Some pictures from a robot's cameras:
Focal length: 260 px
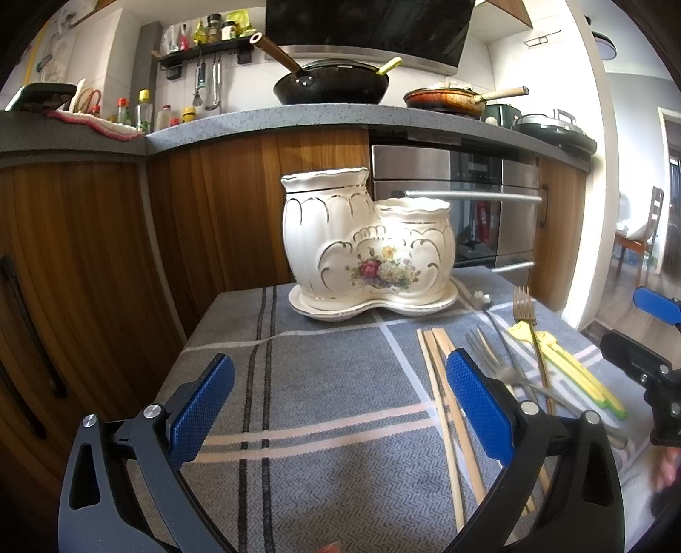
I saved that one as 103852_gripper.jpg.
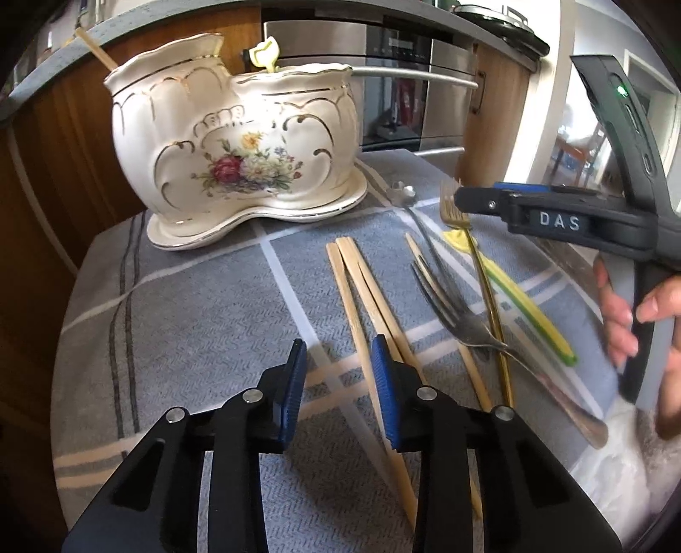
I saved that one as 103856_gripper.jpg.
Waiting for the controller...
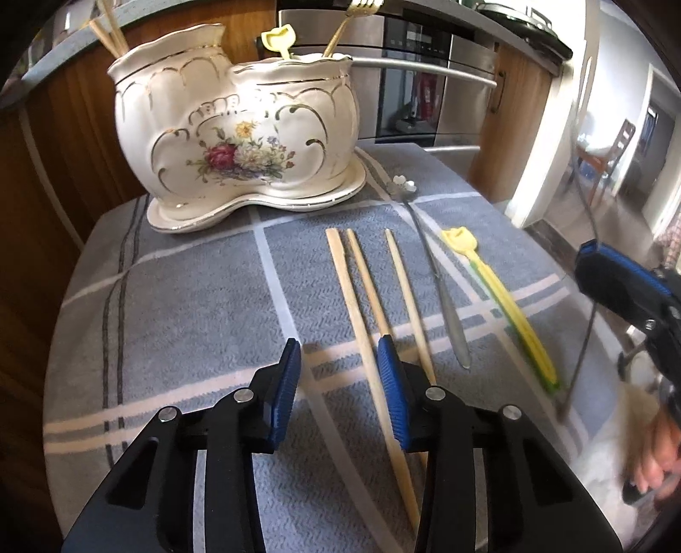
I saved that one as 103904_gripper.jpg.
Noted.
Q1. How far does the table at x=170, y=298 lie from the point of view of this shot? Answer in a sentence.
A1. As far as I can tell, the table at x=170, y=298 is 14.7 centimeters from the camera.

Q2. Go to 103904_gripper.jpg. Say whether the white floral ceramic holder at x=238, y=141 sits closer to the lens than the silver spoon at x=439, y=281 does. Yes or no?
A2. Yes

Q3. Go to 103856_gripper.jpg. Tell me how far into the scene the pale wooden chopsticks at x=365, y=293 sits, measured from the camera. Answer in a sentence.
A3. Along the camera's viewing axis, the pale wooden chopsticks at x=365, y=293 are 15.8 centimeters out.

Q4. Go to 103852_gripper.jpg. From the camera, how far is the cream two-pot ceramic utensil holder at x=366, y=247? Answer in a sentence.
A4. The range from the camera to the cream two-pot ceramic utensil holder at x=366, y=247 is 23.3 centimeters.

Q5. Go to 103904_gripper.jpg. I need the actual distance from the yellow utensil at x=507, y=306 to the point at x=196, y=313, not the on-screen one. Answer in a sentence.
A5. The vector from the yellow utensil at x=507, y=306 to the point at x=196, y=313 has a length of 19.4 centimeters.

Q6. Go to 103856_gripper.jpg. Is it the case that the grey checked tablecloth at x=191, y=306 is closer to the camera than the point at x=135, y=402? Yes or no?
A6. No

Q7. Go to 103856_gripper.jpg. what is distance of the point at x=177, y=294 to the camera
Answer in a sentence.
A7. From where the picture was taken, the point at x=177, y=294 is about 15.6 centimeters away.

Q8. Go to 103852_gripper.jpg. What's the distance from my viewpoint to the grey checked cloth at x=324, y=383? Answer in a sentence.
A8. From where the picture was taken, the grey checked cloth at x=324, y=383 is about 19.6 centimeters away.

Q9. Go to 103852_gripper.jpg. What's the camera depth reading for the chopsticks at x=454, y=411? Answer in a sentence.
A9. Relative to the camera, the chopsticks at x=454, y=411 sit at a depth of 15.5 centimeters.

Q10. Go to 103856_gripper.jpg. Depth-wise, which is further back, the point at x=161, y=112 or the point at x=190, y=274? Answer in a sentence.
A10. Depth comparison of the point at x=161, y=112 and the point at x=190, y=274: the farther is the point at x=190, y=274.

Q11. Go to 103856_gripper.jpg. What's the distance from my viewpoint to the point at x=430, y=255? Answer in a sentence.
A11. Relative to the camera, the point at x=430, y=255 sits at a depth of 18.2 centimeters.

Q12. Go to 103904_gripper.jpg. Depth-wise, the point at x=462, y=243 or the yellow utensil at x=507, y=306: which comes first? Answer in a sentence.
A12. For the point at x=462, y=243 versus the yellow utensil at x=507, y=306, closer to the camera is the yellow utensil at x=507, y=306.

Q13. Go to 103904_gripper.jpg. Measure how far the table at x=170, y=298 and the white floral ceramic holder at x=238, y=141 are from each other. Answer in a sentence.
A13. In the real scene, the table at x=170, y=298 and the white floral ceramic holder at x=238, y=141 are separated by 11.0 centimeters, point to point.

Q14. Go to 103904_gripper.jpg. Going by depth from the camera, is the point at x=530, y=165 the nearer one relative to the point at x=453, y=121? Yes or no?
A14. No

